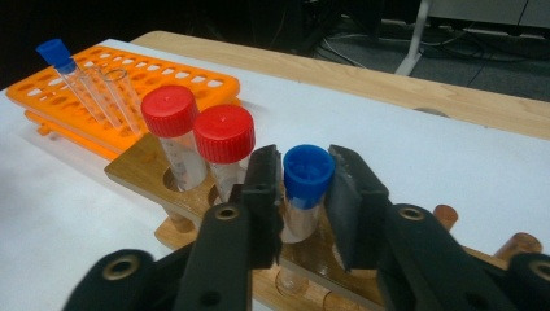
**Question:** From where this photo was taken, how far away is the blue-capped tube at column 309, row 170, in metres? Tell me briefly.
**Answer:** That's 0.082 m.

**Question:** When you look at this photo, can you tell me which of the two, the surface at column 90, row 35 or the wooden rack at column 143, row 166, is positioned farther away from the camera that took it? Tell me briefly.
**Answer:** The surface at column 90, row 35, by depth.

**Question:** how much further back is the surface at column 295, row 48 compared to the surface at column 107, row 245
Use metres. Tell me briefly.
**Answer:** I'd say 1.364 m.

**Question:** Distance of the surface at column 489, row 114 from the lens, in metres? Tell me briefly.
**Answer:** About 0.306 m.

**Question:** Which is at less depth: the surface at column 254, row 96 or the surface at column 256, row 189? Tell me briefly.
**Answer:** The surface at column 256, row 189 sits closer.

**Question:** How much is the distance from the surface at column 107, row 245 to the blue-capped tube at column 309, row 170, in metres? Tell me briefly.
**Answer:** About 0.203 m, straight-line.

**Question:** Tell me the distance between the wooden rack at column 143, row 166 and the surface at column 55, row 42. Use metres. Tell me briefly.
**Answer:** Approximately 0.124 m.

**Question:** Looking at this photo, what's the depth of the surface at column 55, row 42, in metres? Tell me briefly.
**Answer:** 0.192 m or so.

